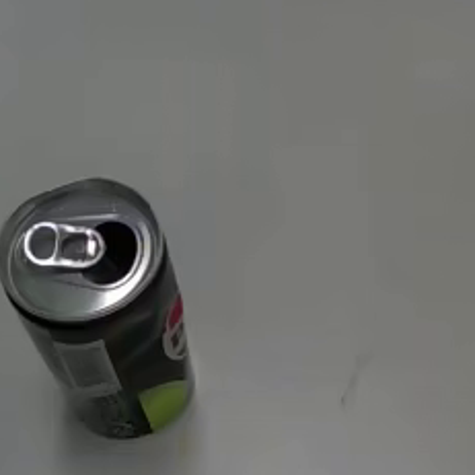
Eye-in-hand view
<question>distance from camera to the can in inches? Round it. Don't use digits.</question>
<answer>ten inches</answer>
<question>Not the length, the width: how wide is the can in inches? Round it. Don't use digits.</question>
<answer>two inches</answer>
